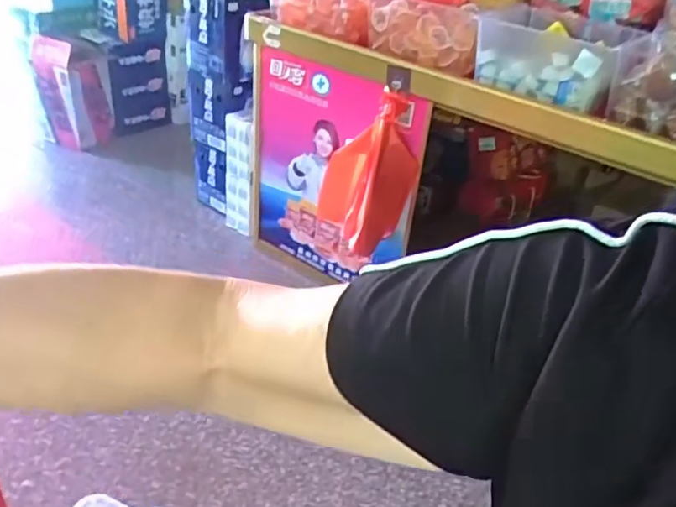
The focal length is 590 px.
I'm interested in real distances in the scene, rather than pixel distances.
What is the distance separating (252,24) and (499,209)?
1172 mm

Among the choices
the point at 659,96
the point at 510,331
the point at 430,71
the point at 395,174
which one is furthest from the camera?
the point at 395,174

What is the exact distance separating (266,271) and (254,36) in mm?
765

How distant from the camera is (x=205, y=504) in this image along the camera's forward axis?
1.181 m

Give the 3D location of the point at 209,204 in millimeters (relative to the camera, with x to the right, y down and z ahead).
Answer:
(-500, -191, 2296)

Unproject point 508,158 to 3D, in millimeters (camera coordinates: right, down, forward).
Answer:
(663, -371, 2271)

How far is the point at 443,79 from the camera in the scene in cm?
136.5

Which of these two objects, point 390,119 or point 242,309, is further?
point 390,119

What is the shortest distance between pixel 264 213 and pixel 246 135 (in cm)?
27.6

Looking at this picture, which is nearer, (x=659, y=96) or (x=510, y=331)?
(x=510, y=331)

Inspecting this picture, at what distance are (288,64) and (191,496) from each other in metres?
1.133

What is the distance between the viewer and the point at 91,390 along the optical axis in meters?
0.312

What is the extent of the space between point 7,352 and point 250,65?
5.747 feet

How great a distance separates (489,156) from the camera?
7.213 ft

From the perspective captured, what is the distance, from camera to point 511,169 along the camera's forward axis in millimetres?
2279

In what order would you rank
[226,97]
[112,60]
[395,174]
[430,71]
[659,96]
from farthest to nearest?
[112,60] > [226,97] > [395,174] > [430,71] > [659,96]

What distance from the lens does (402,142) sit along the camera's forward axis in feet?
4.932

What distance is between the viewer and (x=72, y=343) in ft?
0.971

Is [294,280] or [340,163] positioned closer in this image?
[340,163]

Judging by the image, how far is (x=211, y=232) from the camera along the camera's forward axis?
2.171 m

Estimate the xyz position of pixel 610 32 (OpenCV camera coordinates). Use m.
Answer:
(0.698, -0.568, 1.494)

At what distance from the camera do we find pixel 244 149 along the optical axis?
1.981 metres

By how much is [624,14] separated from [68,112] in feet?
7.373
